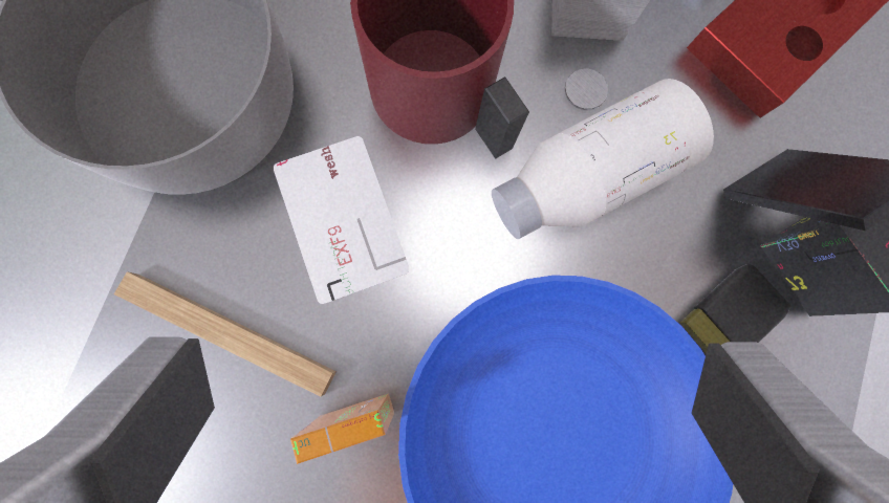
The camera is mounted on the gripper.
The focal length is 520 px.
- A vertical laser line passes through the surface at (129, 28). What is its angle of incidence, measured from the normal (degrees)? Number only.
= 0
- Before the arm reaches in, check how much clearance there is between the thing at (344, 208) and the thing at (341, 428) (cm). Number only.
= 5.7
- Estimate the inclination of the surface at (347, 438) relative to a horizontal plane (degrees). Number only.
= 1
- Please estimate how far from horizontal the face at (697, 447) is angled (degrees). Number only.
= 44
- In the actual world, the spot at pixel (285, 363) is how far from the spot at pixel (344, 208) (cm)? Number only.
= 9.1
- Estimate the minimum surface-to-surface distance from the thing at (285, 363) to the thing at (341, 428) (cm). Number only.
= 1.0
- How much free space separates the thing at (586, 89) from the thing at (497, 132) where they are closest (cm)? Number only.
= 4.6
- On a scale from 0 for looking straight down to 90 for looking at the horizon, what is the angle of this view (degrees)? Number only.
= 9
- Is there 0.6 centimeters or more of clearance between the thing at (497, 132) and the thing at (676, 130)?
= Yep
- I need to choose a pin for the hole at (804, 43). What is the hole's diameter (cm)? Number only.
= 2.2
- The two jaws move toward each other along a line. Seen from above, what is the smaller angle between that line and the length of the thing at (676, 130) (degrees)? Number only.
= 29
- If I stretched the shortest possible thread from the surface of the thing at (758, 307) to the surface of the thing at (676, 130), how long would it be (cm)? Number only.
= 6.4
